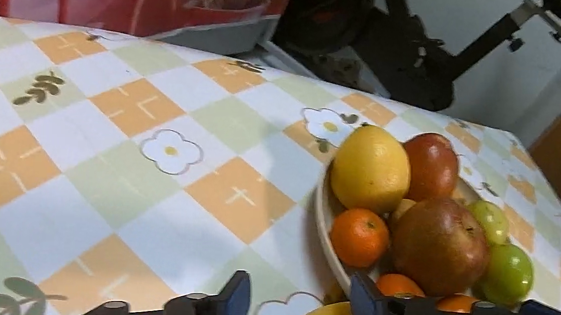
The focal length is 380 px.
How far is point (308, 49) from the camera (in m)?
1.315
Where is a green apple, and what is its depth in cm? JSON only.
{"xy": [488, 213], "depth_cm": 28.3}
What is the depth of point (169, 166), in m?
0.238
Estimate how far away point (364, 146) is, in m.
0.244
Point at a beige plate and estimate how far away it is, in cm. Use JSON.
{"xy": [327, 204], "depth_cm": 24.5}
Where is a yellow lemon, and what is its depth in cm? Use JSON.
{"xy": [371, 164], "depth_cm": 24.1}
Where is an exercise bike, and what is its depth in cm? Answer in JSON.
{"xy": [332, 13], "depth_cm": 118.8}
